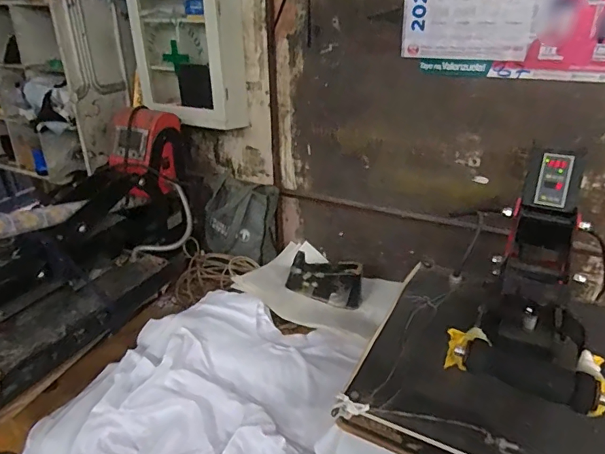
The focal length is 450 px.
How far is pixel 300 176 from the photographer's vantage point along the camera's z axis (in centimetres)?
129.7

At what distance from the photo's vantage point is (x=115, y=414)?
850 mm

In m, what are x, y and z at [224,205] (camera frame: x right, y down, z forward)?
(-0.222, -0.062, 1.256)

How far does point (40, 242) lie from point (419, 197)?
0.90 metres

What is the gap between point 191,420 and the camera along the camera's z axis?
825 millimetres

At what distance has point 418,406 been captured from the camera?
0.57 m

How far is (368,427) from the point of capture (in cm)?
58.2

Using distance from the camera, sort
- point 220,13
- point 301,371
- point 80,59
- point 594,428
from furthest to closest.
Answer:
point 80,59 > point 220,13 > point 301,371 > point 594,428

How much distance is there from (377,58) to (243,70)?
1.246 ft

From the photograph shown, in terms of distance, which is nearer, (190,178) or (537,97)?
(537,97)

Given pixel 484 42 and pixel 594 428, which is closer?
pixel 594 428

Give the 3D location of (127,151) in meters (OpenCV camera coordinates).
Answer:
(-0.458, -0.198, 1.149)

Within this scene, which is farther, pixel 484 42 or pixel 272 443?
pixel 484 42

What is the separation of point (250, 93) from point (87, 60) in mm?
462

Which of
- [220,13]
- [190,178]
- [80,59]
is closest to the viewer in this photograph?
[220,13]

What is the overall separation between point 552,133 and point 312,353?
702mm

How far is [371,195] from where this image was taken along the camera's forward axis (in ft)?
3.98

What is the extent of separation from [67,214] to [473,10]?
1002mm

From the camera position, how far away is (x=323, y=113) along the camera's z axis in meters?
1.19

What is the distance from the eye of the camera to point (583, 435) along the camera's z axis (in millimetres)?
529

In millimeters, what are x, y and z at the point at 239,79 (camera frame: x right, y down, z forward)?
(-174, -410, 1213)

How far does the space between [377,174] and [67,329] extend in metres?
0.81

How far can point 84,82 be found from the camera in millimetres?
1232
